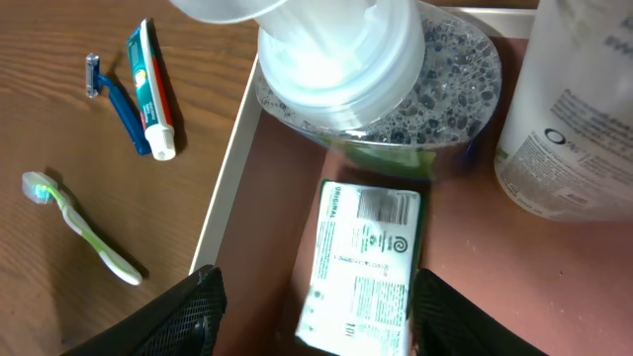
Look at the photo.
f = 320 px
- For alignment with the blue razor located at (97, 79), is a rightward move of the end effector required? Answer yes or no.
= No.
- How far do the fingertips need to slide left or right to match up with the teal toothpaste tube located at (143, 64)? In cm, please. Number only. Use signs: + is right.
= -14.7
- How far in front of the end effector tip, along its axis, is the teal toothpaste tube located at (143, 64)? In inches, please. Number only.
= 8.5
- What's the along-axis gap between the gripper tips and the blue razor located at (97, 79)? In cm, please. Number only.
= 23.8
